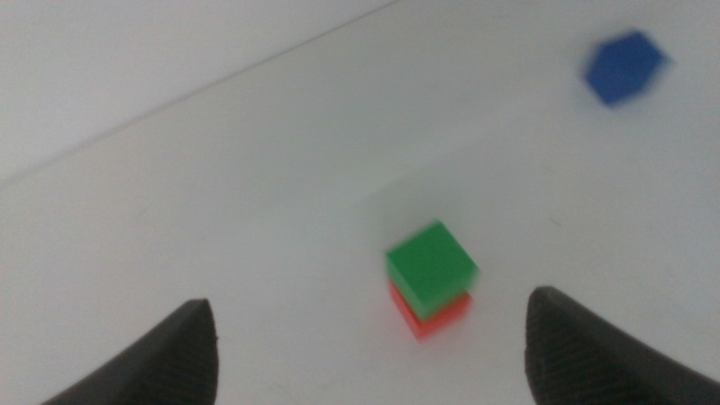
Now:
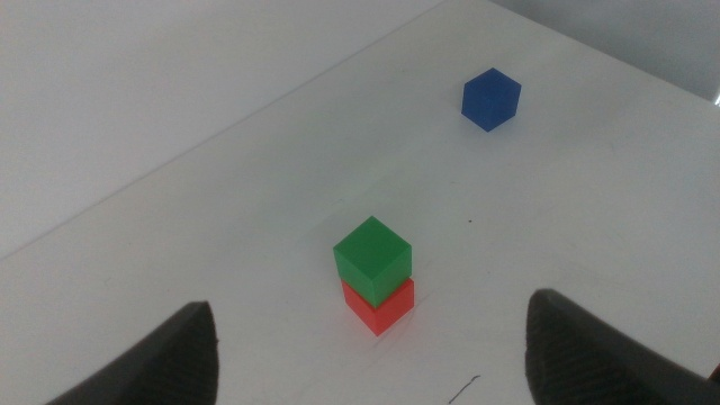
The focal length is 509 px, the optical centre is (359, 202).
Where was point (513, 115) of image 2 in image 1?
[645, 93]
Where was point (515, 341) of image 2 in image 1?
hidden
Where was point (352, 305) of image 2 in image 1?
[396, 302]
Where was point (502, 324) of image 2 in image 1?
hidden
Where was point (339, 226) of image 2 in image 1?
[400, 196]
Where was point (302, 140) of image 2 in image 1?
[378, 75]
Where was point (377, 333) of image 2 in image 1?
[420, 340]
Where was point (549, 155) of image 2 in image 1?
[678, 158]
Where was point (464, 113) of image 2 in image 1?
[586, 79]
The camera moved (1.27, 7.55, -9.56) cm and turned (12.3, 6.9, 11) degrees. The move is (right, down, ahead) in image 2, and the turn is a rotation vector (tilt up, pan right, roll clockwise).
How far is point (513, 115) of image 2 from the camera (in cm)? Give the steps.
In image 1: (645, 93)
Lens distortion: small
Without the rotation = (645, 93) rotated by (-12.3, -6.9, -11) degrees = (549, 164)
Shift in y = 164 - 115 = 49 px
Pixels from centre = 164 - 202 = -38 px
Depth = (focal length * move down - pixels from centre * move ahead) / shift = (509 * 7.55 - (-38) * (-9.56)) / 49 = (3842.95 - 363.28) / 49 = 3479.67 / 49 = 71.0 cm
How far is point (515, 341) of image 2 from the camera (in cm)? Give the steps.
In image 1: hidden, so can't triangulate
Estimated depth ~ 50.0 cm
